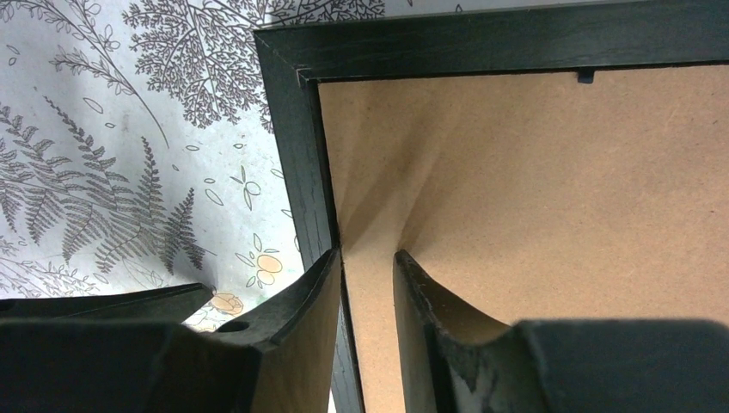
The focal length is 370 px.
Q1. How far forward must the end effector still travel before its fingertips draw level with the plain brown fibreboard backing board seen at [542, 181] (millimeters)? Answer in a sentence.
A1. The gripper's remaining advance to be level with the plain brown fibreboard backing board seen at [542, 181] is 6 millimeters.

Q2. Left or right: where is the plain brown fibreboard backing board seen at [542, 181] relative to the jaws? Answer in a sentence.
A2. Compared with the jaws, the plain brown fibreboard backing board seen at [542, 181] is off to the right.

